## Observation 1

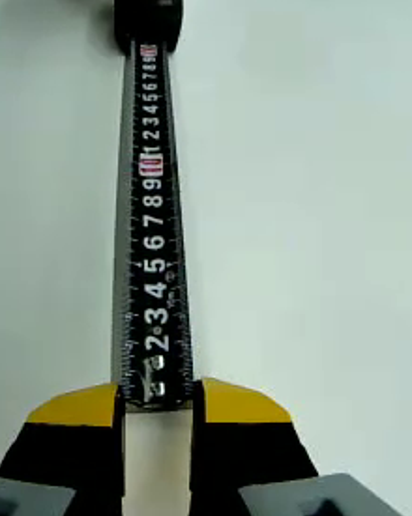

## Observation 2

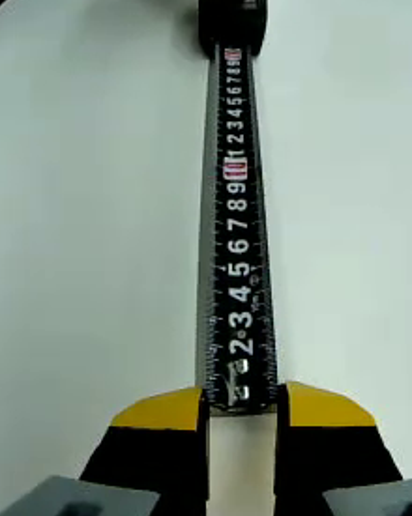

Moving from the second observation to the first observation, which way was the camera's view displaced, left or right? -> right
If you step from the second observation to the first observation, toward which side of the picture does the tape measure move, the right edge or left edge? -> left edge
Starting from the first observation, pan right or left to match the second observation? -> left
